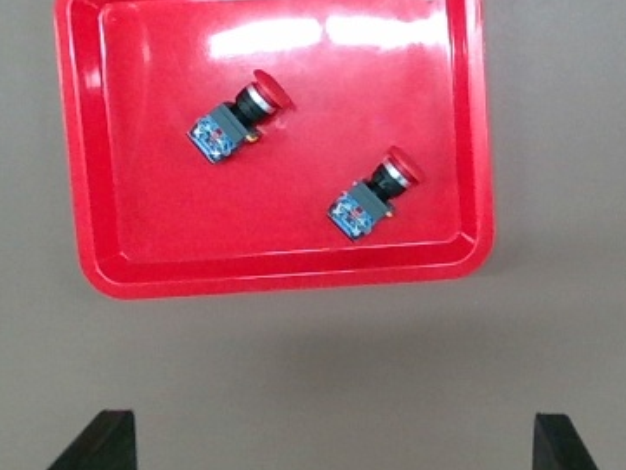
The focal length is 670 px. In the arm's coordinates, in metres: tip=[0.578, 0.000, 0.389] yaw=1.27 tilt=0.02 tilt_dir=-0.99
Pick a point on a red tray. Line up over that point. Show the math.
Red tray: pixel (368, 33)
Where the gripper would land: (374, 201)
Error right in the image ≈ -0.004 m
Error up in the image ≈ 0.133 m
Image right, in the arm's axes = (cos(yaw), sin(yaw)) = (cos(1.27), sin(1.27)) = (0.296, 0.955)
Image up, in the arm's axes = (-sin(yaw), cos(yaw)) = (-0.955, 0.296)
Move = error right × image right + error up × image up = -0.004 × (0.296, 0.955) + 0.133 × (-0.955, 0.296) = (-0.128, 0.036) m
Target = tip + move = (0.578, 0.000) + (-0.128, 0.036) = (0.450, 0.036) m
Length of the move = √((-0.128)² + 0.036²) = 0.133 m
Lined up before the move (within 0.02 m)? 0.133 ≥ 0.02, so no
